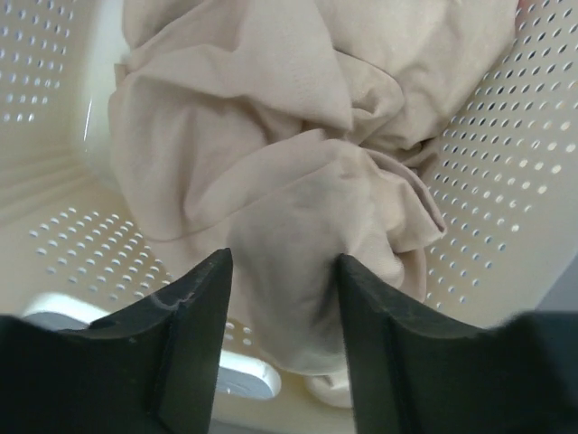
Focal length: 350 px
How distant is the point at (293, 314) from the point at (276, 98)? In centimetres, please. Reply in plain English. -> Straight-line distance, the point at (276, 98) to the point at (293, 314): 8.3cm.
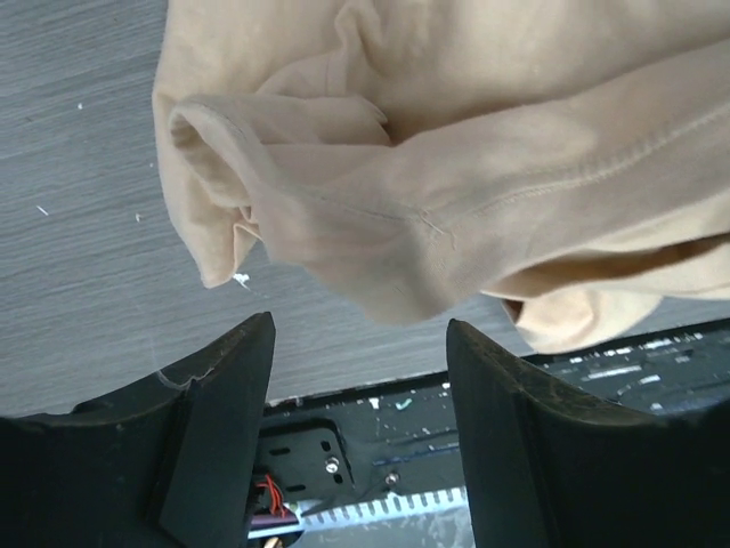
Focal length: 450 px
How distant is the point at (543, 133) from the point at (41, 63)? In centimetres, please. Reply in plain English. -> Straight-line distance, the point at (41, 63) to the point at (543, 133): 25.2cm.
